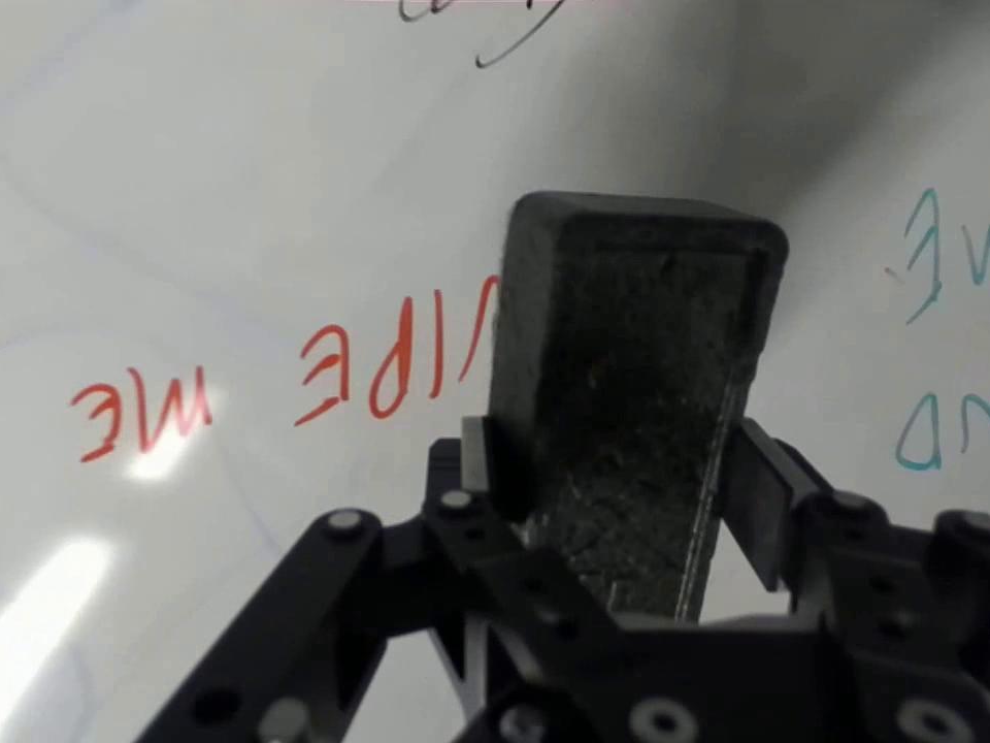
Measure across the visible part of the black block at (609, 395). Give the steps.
Actual size ≈ 5.1 cm
Opposite edges: (492, 366), (731, 425)
Size in the image = √((731 - 492)² + (425 - 366)²) = 246 px
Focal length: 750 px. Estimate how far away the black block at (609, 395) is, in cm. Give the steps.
Depth = focal length · actual size / size in the image = 750 · 5.1 / 246 = 15.5 cm
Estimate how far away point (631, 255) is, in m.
0.141
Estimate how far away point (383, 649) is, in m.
0.119
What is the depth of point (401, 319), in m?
0.245
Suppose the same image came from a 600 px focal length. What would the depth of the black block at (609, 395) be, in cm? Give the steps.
Depth = focal length · actual size / size in the image = 600 · 5.1 / 246 = 12.4 cm
